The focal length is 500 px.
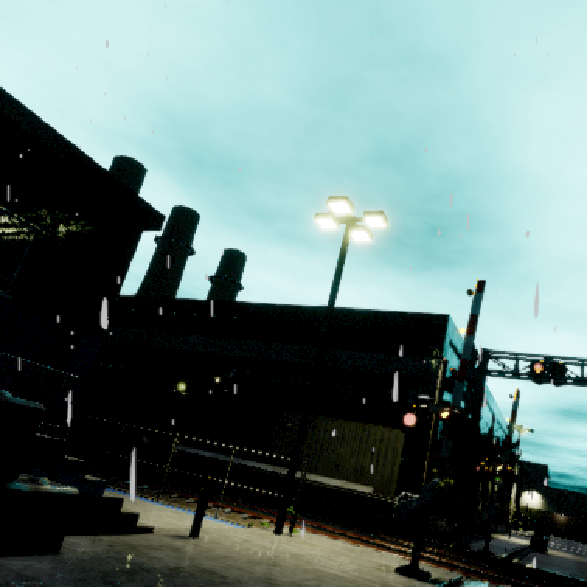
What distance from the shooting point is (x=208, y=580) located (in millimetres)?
7138

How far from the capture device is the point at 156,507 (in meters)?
14.8

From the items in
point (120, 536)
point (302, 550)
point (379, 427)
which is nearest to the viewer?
point (120, 536)

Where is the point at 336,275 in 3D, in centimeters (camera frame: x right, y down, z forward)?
(148, -50, 1573)

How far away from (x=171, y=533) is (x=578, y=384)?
18.1 m

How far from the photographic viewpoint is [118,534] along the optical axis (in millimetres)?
9117

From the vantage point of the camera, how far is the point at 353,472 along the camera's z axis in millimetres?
19688

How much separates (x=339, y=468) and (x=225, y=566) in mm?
12468

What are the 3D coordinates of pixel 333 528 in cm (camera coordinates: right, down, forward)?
(151, 830, 1700)

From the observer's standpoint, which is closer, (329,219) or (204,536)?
(204,536)

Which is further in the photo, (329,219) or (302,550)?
(329,219)

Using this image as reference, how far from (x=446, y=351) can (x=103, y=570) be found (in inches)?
840

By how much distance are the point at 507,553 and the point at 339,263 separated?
719 inches

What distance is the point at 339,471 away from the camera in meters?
20.0

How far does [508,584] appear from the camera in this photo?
479 inches

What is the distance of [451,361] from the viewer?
27.2 m

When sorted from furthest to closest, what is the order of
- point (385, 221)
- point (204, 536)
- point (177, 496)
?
point (177, 496)
point (385, 221)
point (204, 536)

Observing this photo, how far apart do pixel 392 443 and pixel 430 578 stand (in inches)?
329

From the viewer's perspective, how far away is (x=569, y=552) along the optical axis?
152ft

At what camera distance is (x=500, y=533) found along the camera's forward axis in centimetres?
4930

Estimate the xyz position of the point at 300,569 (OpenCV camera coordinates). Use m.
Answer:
(0.20, 5.24, 9.22)

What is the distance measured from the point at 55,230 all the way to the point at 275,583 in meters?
15.5
